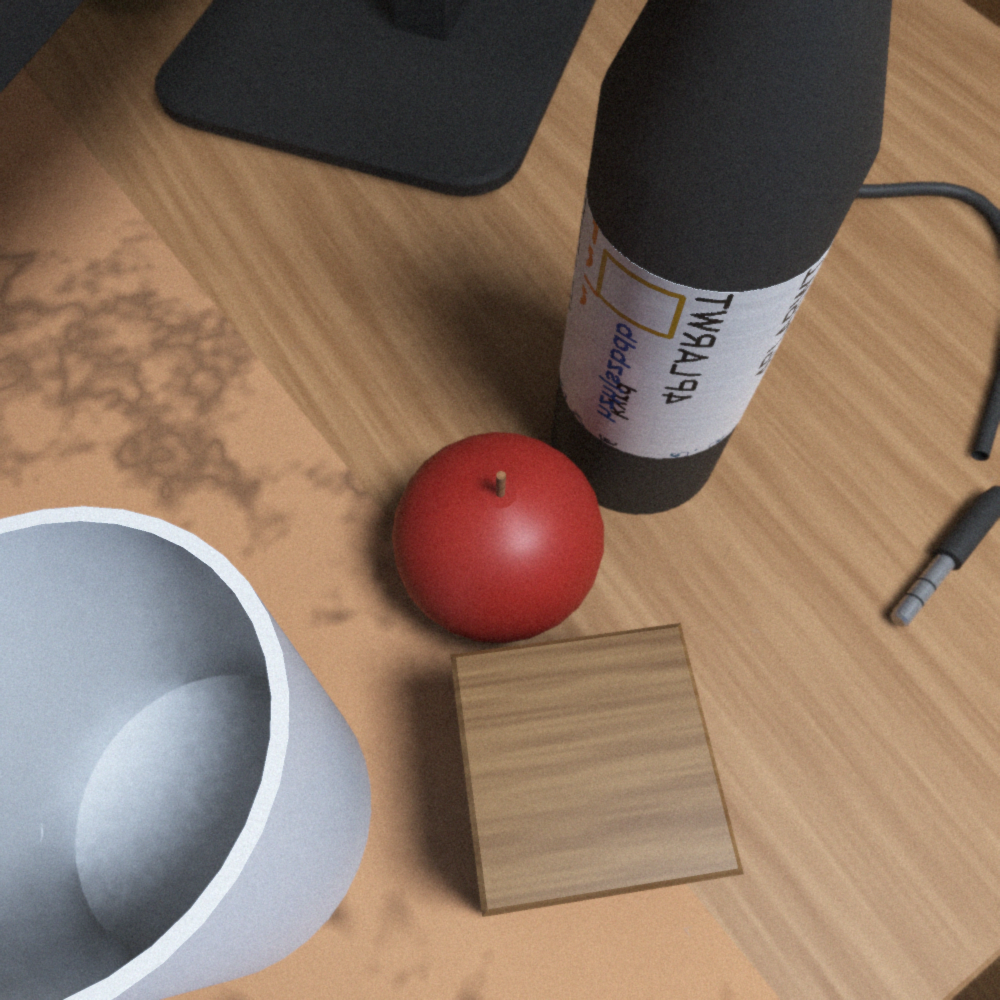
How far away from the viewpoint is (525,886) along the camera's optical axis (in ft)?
0.590

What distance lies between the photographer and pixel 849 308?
32.9 centimetres

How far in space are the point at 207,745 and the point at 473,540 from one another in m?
0.103

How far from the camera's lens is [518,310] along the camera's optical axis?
0.326 metres

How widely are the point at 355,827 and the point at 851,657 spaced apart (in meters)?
0.162

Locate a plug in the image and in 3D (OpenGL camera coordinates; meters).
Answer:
(950, 553), at (0.148, -0.018, -0.273)

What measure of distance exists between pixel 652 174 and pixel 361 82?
25.2 cm

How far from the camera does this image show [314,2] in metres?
0.392

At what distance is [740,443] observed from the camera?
301 mm

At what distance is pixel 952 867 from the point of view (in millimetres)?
239

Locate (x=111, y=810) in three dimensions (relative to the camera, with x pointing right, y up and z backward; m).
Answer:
(-0.110, -0.088, -0.236)

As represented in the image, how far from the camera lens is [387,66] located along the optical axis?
373 millimetres

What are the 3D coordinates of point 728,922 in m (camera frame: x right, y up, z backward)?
(0.064, -0.118, -0.231)

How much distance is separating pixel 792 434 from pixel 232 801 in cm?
22.3

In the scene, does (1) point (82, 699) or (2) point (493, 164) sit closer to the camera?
(1) point (82, 699)

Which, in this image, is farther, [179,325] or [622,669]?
[179,325]

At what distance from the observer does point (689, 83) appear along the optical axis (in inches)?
6.01

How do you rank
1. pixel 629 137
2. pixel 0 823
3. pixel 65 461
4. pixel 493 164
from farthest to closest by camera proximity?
1. pixel 493 164
2. pixel 65 461
3. pixel 0 823
4. pixel 629 137
